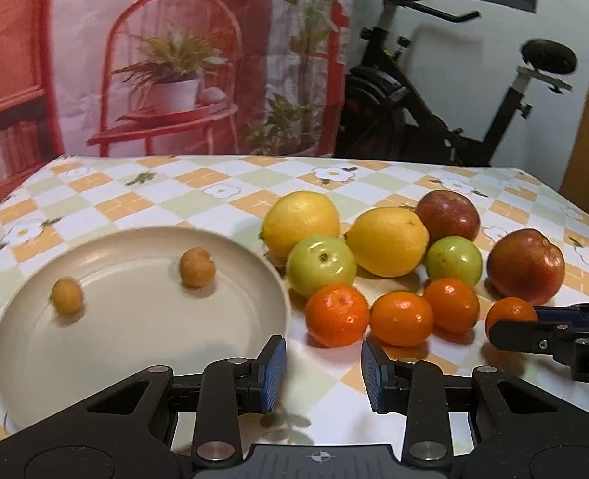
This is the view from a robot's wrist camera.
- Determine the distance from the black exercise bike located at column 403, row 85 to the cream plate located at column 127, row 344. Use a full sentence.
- The segment joining the black exercise bike located at column 403, row 85 and the cream plate located at column 127, row 344 has a length of 134 cm.
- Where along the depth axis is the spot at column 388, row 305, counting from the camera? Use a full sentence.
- The estimated depth of the spot at column 388, row 305 from the camera is 21 cm.
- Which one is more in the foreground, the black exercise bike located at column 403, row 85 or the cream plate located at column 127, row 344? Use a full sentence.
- Of the black exercise bike located at column 403, row 85 and the cream plate located at column 127, row 344, the one in front from the camera's view is the cream plate.
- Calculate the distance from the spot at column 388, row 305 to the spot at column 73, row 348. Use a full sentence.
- A straight line from the spot at column 388, row 305 to the spot at column 73, row 348 would be 20 cm long.
